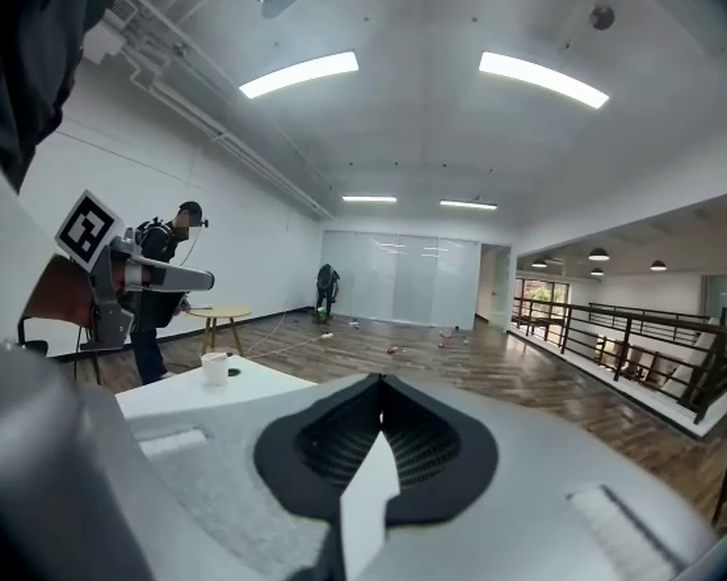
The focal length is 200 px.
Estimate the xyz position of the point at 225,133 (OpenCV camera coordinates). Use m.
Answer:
(-1.627, -1.771, 1.699)

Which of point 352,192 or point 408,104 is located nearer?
point 408,104

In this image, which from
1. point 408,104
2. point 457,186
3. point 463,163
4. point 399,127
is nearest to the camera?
point 408,104

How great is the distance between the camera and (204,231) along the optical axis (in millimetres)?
2315

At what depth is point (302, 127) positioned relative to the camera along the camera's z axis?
269.8 cm

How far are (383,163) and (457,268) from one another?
2874 mm

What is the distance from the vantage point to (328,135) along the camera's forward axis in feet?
9.534

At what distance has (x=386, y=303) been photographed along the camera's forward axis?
15.834 ft

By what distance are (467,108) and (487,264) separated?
437.4 cm

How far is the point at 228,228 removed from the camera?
2.705 m

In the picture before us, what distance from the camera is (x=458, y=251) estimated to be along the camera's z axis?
14.373 ft

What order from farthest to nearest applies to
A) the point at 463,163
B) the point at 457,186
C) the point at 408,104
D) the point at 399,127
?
1. the point at 457,186
2. the point at 463,163
3. the point at 399,127
4. the point at 408,104

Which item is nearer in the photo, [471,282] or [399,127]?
[399,127]

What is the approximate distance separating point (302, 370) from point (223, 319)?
72.62 inches

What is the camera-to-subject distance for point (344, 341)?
3079mm

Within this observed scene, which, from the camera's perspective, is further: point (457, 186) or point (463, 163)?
point (457, 186)

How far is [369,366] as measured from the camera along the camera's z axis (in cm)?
230.2

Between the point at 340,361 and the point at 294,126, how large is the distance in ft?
11.995

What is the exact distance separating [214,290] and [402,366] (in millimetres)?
2840

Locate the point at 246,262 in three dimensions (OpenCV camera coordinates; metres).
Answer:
(-1.991, -0.453, 3.146)

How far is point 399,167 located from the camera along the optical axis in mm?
3672

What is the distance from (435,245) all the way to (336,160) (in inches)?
115.03

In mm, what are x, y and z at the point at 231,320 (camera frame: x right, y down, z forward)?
(-1135, 261, 1570)
